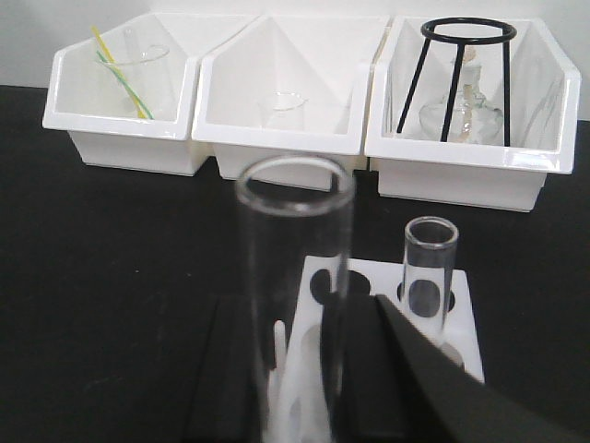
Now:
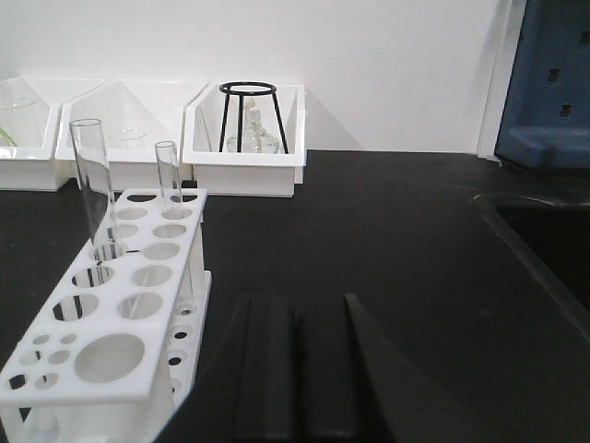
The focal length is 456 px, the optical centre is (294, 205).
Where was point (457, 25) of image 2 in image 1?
out of view
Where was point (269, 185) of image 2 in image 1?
[496, 193]
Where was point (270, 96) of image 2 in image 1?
[501, 45]
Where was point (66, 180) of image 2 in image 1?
[204, 161]
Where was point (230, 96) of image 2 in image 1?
[432, 41]
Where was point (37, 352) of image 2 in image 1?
out of view
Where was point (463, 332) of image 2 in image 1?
out of view
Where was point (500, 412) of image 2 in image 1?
out of view
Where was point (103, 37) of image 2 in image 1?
out of view
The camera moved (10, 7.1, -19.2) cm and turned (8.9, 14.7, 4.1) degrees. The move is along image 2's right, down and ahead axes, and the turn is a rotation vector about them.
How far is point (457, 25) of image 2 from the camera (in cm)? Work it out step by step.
In image 1: out of view, so can't triangulate
Depth by eye ≈ 72.5 cm
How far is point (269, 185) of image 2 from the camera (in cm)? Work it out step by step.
In image 1: (496, 193)
Lens distortion: small
With the camera's turn undone = (496, 193) rotated by (-8.9, -14.7, -4.1) degrees = (370, 253)
Disparity in x = 370 − 269 = 101 px
Pixels from centre = 370 − 294 = 76 px
Depth = (focal length × move right − pixels from centre × move ahead) ÷ disparity = (456 × 10 − 76 × (-19.2)) ÷ 101 = (4560 − (-1459.2)) ÷ 101 = 6019.2 ÷ 101 = 59.6 cm
